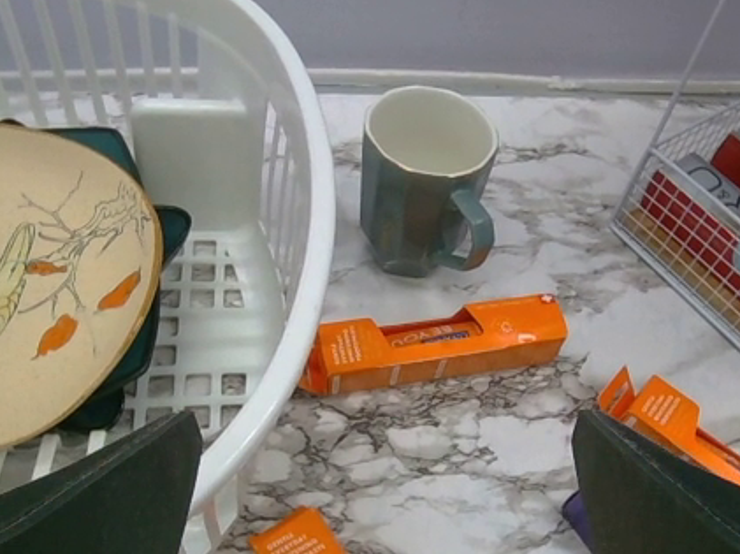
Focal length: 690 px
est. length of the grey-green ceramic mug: 0.123 metres.
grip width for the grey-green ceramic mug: 0.075 metres.
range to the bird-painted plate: 0.381 metres.
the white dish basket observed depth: 0.432 metres.
